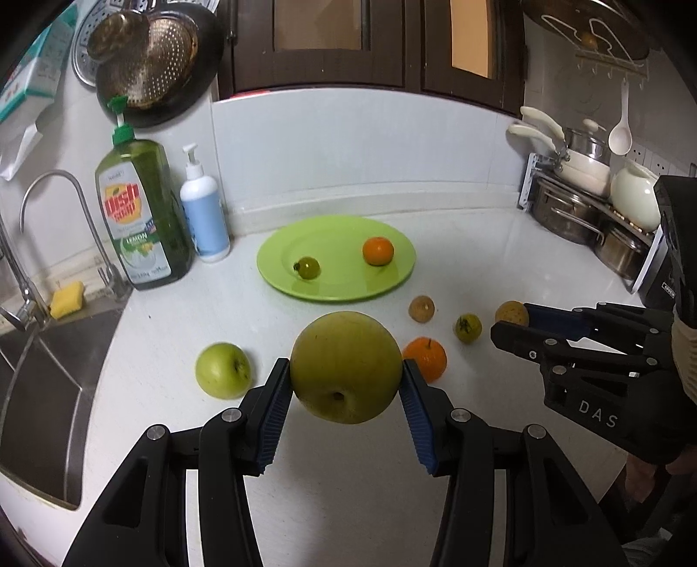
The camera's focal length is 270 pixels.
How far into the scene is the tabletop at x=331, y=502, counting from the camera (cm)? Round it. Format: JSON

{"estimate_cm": 15}

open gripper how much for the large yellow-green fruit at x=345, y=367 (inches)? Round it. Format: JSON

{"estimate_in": 2}

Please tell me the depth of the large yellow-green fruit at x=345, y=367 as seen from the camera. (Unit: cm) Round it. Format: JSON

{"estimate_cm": 9}

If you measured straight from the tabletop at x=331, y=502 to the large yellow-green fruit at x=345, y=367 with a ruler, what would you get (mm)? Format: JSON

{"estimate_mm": 133}

